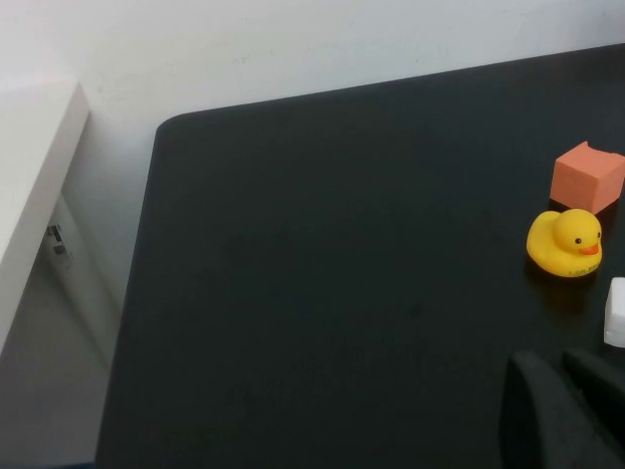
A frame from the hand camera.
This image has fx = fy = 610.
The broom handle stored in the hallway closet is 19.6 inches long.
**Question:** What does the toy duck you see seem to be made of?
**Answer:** It seems to be made of rubber or soft plastic.

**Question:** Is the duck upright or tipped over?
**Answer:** Upright

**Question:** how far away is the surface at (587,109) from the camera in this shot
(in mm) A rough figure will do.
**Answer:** 593

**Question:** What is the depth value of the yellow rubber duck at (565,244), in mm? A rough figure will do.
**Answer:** 412

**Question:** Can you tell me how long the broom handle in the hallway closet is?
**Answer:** The broom handle in the hallway closet is 19.6 inches long.

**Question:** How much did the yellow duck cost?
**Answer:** I can't tell the duck's price from what I see.

